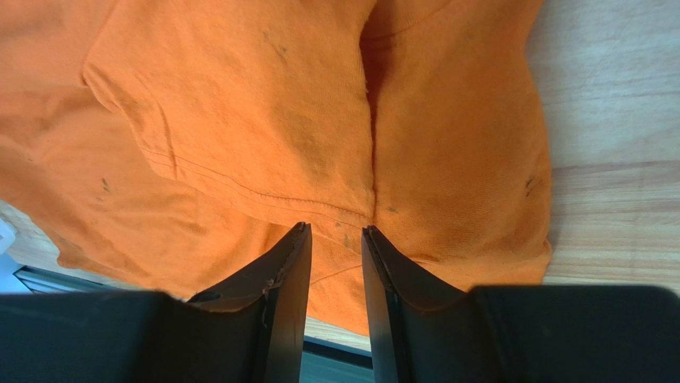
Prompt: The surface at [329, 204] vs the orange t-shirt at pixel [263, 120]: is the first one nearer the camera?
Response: no

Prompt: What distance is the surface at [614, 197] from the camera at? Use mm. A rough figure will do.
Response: 130 mm

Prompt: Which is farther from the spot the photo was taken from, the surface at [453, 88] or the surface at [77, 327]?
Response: the surface at [453, 88]

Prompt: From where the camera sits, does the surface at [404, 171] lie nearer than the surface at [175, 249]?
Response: yes

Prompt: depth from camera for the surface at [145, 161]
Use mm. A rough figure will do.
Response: 243 mm

